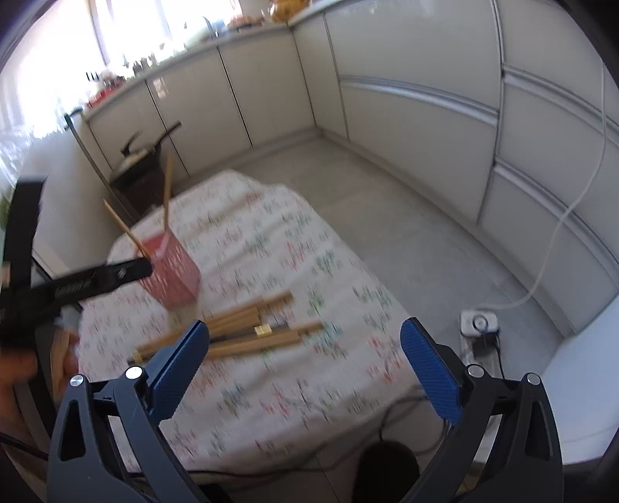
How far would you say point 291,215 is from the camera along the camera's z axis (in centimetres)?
42.5

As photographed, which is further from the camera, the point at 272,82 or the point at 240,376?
the point at 272,82

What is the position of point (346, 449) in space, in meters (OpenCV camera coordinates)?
(0.083, 0.388, 0.355)

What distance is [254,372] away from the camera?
0.249 meters

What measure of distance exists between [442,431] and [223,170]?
1.491m

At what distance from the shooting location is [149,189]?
0.908m

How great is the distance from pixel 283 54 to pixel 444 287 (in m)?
1.307

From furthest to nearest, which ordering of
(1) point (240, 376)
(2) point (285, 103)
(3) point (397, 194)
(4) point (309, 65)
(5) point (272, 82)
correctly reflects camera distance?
(2) point (285, 103) > (5) point (272, 82) > (4) point (309, 65) > (3) point (397, 194) > (1) point (240, 376)

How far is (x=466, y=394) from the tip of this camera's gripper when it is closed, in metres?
0.091

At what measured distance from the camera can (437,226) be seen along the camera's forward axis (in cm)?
67.5

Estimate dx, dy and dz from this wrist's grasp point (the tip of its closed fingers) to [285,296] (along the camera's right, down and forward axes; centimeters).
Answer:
(-2.7, 1.6, 18.1)

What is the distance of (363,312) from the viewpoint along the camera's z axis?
0.890ft

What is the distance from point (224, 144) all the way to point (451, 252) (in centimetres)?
121.2

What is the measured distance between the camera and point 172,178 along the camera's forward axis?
1.166 metres

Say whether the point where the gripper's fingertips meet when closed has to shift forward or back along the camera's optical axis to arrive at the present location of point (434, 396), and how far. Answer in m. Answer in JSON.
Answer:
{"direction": "back", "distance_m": 0.059}

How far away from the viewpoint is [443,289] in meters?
0.535

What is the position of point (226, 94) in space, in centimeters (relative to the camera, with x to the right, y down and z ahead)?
(-41.2, -84.0, 98.4)

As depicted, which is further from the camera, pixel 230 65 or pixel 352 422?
pixel 230 65

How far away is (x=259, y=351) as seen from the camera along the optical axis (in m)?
0.268

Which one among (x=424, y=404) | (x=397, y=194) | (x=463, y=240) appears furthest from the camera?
(x=397, y=194)

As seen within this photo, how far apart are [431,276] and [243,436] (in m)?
0.565

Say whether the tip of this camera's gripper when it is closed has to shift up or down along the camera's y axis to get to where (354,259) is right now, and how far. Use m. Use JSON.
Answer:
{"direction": "up", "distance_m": 0.031}

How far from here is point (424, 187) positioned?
738mm

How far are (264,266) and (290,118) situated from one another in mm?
1177

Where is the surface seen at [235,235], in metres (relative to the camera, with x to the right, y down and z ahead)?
(-0.129, -0.039, 0.431)

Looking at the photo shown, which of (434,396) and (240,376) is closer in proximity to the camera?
(434,396)

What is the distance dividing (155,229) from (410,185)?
33.97 inches
